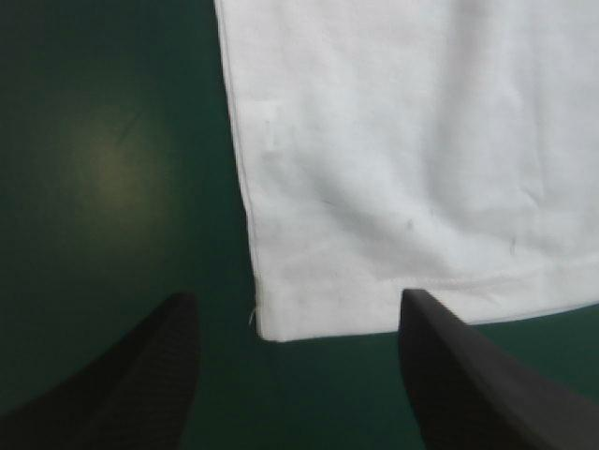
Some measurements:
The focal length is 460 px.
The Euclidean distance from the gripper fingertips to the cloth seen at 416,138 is 0.10 meters.
